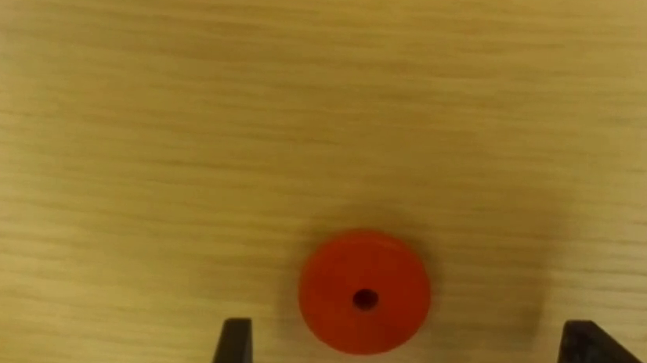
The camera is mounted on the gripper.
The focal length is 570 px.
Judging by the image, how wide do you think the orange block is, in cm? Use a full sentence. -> From the image, the width of the orange block is estimated at 3.7 centimetres.
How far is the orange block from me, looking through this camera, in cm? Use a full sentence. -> The orange block lies at roughly 15.8 centimetres from the camera.
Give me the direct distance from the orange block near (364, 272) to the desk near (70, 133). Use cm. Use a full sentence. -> The distance separating the orange block and the desk is roughly 8.9 centimetres.
